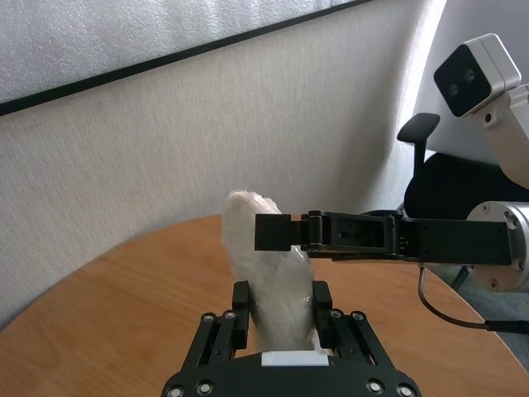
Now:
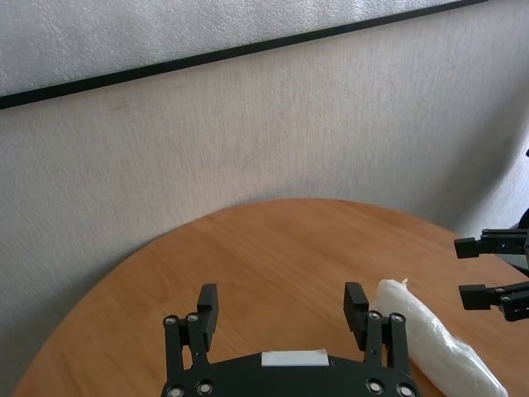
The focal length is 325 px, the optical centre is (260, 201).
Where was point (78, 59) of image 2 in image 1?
out of view
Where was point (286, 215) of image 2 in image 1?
[184, 239]
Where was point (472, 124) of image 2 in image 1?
[349, 119]
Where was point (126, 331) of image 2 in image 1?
out of view
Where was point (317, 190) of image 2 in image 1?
[217, 205]
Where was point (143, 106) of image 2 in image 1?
out of view
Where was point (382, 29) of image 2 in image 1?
[245, 44]
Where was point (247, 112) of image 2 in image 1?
[121, 142]
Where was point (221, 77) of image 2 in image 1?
[80, 110]
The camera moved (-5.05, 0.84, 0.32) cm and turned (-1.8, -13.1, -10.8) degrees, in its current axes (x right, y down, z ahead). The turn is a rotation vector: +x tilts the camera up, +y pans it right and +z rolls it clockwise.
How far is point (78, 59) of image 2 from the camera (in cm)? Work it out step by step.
Match in image 1: out of view, so can't triangulate
Depth by eye ≈ 33.2 cm
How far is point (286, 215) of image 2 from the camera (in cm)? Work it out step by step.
Match in image 1: (184, 239)
Lens distortion: small
Without the rotation = (184, 239) rotated by (1.8, 13.1, 10.8) degrees = (255, 220)
Disparity in x = 255 - 286 = -31 px
Pixels from centre = 255 - 260 = -5 px
Depth = (focal length * move right - pixels from centre * move ahead) / disparity = (325 * (-5.05) - (-5) * 0.32) / (-31) = (-1641.25 - (-1.6)) / (-31) = -1639.65 / (-31) = 52.9 cm
